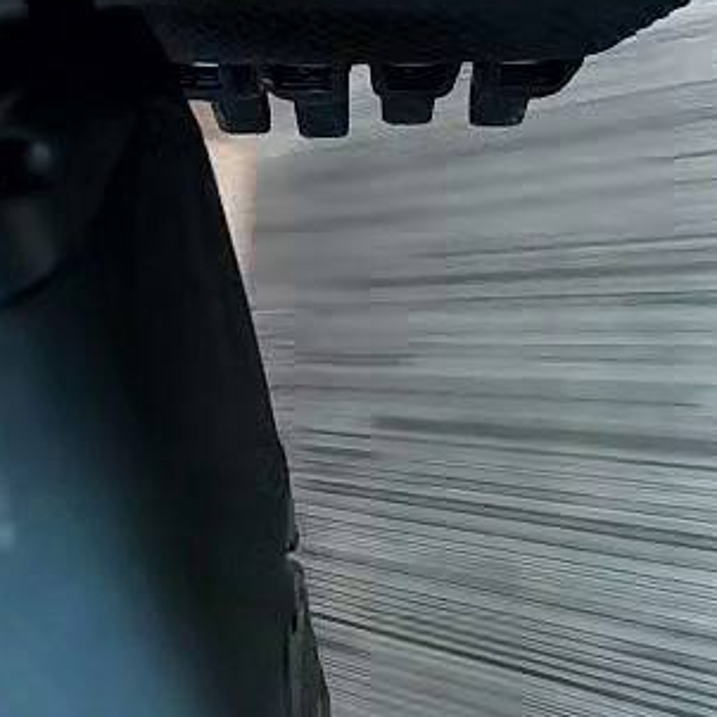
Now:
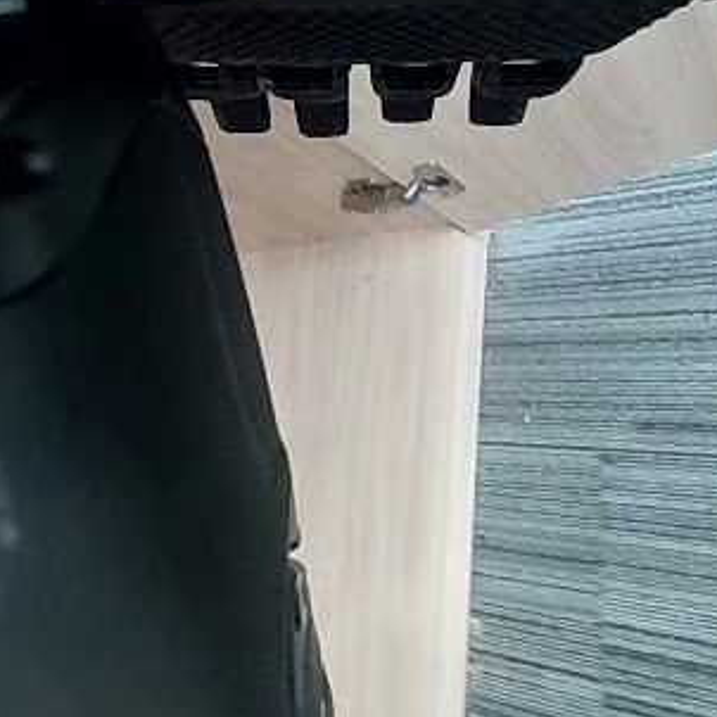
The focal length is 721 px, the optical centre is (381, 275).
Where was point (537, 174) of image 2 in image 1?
hidden
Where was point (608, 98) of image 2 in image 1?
hidden
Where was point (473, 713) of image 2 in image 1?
hidden
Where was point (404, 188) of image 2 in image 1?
hidden
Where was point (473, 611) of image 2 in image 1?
hidden
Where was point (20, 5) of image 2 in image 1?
on the gripper
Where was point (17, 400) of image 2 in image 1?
on the gripper
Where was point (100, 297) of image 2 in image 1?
on the gripper
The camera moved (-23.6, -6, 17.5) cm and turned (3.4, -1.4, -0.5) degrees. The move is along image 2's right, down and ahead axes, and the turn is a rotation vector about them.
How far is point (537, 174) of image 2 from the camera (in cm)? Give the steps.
In image 1: hidden, so can't triangulate
Estimated depth ≈ 60.2 cm
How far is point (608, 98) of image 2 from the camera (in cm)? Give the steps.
In image 1: hidden, so can't triangulate
Estimated depth ≈ 50.1 cm
